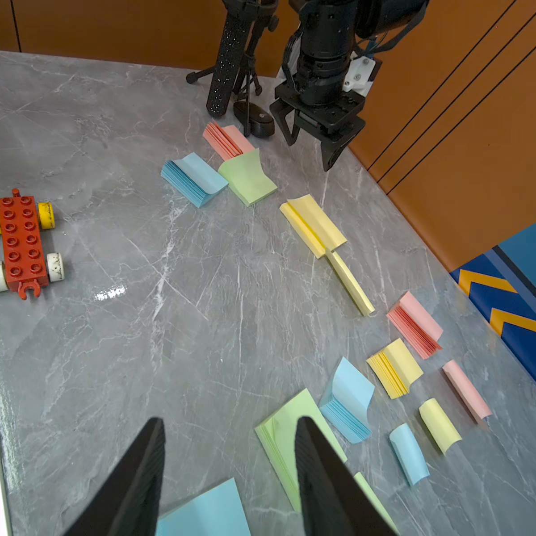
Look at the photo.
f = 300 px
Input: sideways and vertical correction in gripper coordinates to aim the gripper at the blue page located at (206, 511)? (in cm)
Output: left 2.2; down 20.1
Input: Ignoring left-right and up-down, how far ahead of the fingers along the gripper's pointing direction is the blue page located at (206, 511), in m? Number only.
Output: 0.076
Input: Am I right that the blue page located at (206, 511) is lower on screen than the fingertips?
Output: yes
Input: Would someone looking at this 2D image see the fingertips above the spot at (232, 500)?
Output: yes
